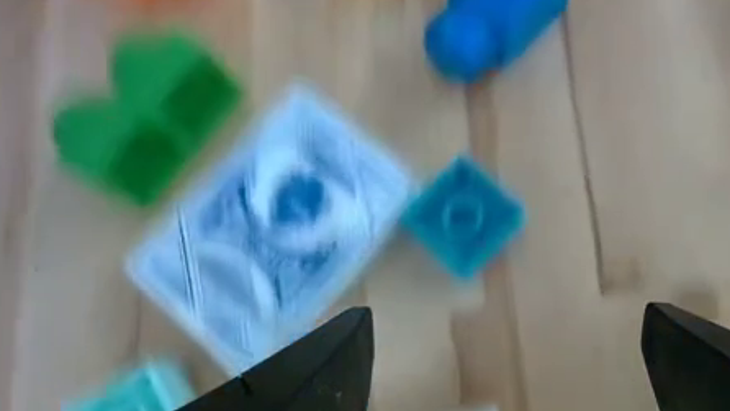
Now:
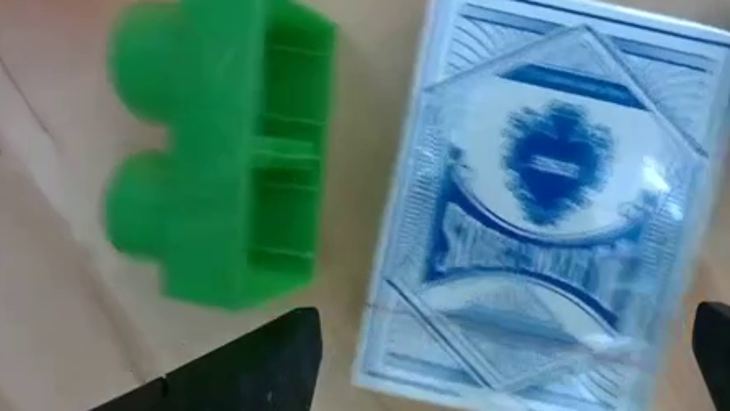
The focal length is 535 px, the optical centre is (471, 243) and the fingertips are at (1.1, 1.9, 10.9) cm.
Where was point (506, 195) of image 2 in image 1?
[265, 207]
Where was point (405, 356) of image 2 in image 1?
[162, 271]
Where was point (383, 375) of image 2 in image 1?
[145, 280]
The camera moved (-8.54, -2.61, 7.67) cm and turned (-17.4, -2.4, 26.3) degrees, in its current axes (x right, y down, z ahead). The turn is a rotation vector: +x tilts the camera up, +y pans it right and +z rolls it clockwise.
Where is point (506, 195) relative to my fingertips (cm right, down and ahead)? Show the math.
Match in image 1: (265, 207)
Lens distortion: small
With the camera's turn undone = (265, 207) rotated by (17.4, 2.4, -26.3) degrees = (250, 139)
Shift in x = 250 - 506 = -256 px
Pixels from centre = 250 - 471 = -221 px
Depth = (focal length × move right - pixels from centre × move ahead) / shift = (535 × (-8.54) - (-221) × 7.67) / (-256) = (-4568.9 - (-1695.07)) / (-256) = -2873.83 / (-256) = 11.2 cm
Right of the camera = (x - centre x) × depth / focal length = (506 - 471) × 11.2 / 535 = 0.7 cm
Down from the camera = (y - centre y) × depth / focal length = (195 - 243) × 11.2 / 535 = -1.0 cm
Offset = (right, down, depth) - fingertips = (0.7, -1.0, 11.2) - (1.1, 1.9, 10.9) = (-0.4, -2.9, 0.3) cm
Would closing now pinch that exact spot? no
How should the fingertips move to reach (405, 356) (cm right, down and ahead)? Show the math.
Match in image 1: (162, 271)
Lens distortion: small
With the camera's turn undone = (162, 271) rotated by (17.4, 2.4, -26.3) degrees = (200, 240)
Shift in x = 200 - 405 = -205 px
Pixels from centre = 200 - 471 = -271 px
Depth = (focal length × move right - pixels from centre × move ahead) / shift = (535 × (-8.54) - (-271) × 7.67) / (-205) = (-4568.9 - (-2078.57)) / (-205) = -2490.33 / (-205) = 12.1 cm
Right of the camera = (x - centre x) × depth / focal length = (405 - 471) × 12.1 / 535 = -1.5 cm
Down from the camera = (y - centre y) × depth / focal length = (356 - 243) × 12.1 / 535 = 2.6 cm
Offset = (right, down, depth) - fingertips = (-1.5, 2.6, 12.1) - (1.1, 1.9, 10.9) = (-2.6, 0.7, 1.2) cm
Would closing now pinch that exact spot? maybe
